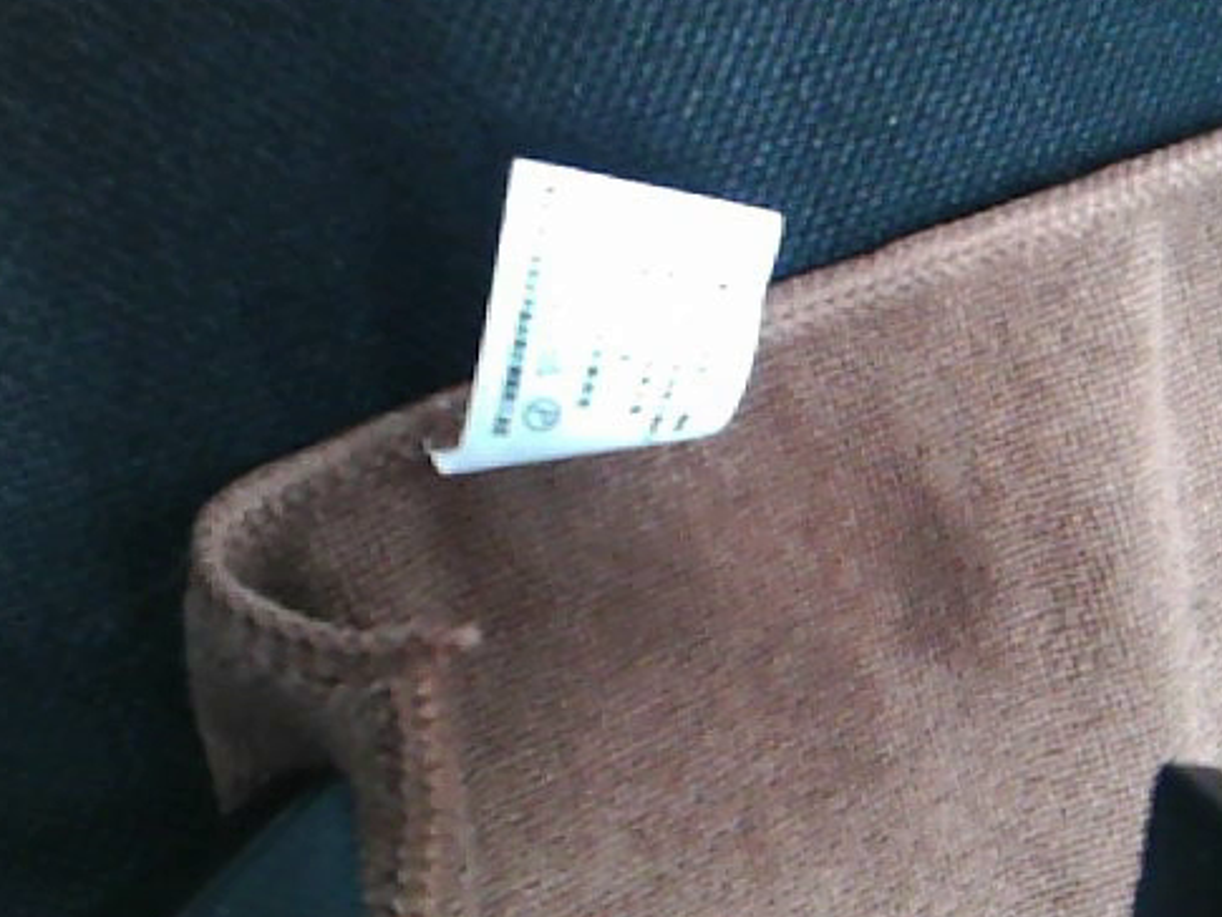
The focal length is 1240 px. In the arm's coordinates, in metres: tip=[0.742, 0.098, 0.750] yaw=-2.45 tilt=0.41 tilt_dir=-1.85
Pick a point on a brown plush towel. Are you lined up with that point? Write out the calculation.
Brown plush towel: at (749, 744)
Where the gripper would land: (687, 794)
Error right in the image ≈ 0.008 m
Error up in the image ≈ 0.005 m
Image right, in the arm's axes = (cos(yaw), sin(yaw)) = (cos(-2.45), sin(-2.45)) = (-0.770, -0.638)
Image up, in the arm's axes = (-sin(yaw), cos(yaw)) = (0.638, -0.770)
Move = error right × image right + error up × image up = 0.008 × (-0.770, -0.638) + 0.005 × (0.638, -0.770) = (-0.003, -0.009) m
Goal = tip + move = (0.742, 0.098) + (-0.003, -0.009) = (0.739, 0.089) m
Length of the move = √((-0.003)² + (-0.009)²) = 0.009 m
Lined up (within 0.02 m)? 0.009 < 0.02, so yes
